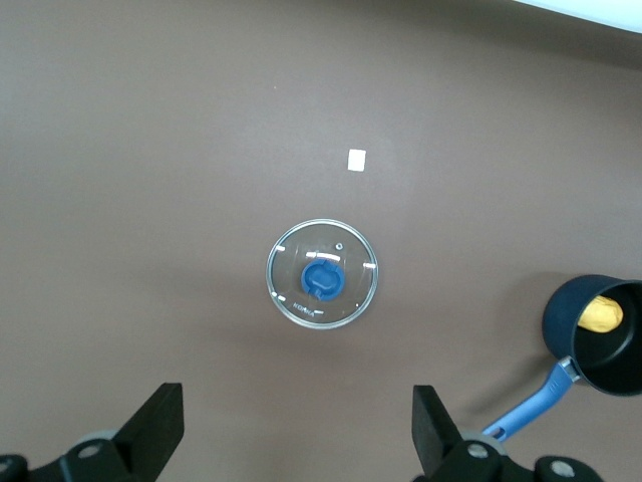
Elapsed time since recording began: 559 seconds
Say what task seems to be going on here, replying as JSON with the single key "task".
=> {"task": "handling a pot with a yellow item in it and its glass lid"}
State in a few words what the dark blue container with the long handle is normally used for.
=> Cooking food on a stove
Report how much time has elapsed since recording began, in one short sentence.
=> 559 seconds have elapsed since recording began.
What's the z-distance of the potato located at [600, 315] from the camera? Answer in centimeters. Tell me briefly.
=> Around 57.4 centimetres.
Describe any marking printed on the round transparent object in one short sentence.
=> It has small white lettering near its lower edge.
